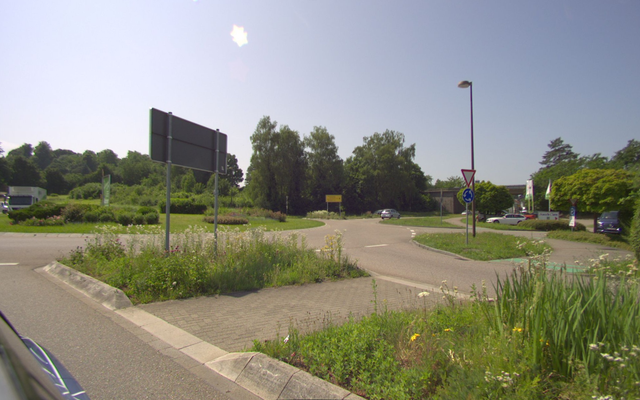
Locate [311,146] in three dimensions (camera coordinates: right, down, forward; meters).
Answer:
(-0.67, -10.41, 67.82)

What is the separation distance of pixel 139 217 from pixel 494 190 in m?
40.7

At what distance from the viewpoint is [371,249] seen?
13340mm

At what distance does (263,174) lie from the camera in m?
63.8

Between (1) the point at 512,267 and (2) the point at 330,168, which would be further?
(2) the point at 330,168

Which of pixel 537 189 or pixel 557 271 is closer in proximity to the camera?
pixel 557 271

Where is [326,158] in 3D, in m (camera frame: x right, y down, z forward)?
(2.32, -8.20, 69.77)

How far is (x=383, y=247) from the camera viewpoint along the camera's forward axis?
14.1 meters

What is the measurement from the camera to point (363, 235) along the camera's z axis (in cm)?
2070

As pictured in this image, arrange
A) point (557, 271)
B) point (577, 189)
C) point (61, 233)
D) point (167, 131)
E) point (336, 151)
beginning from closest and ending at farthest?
1. point (167, 131)
2. point (557, 271)
3. point (61, 233)
4. point (577, 189)
5. point (336, 151)

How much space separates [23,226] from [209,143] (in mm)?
16594

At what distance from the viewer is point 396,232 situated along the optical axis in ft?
77.8

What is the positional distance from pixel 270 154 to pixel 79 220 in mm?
43229

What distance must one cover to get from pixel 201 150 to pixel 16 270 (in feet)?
16.3

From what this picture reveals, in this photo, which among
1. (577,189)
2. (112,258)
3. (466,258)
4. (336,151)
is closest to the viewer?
(112,258)

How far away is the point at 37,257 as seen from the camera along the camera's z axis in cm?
957

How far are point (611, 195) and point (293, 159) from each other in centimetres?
5008

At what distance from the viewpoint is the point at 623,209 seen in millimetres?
21441

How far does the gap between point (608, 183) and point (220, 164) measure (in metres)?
21.8

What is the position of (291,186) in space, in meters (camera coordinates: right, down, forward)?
(-4.49, -2.32, 63.91)

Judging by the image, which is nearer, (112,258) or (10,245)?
(112,258)

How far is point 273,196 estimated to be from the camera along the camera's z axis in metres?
62.3

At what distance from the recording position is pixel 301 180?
214 ft
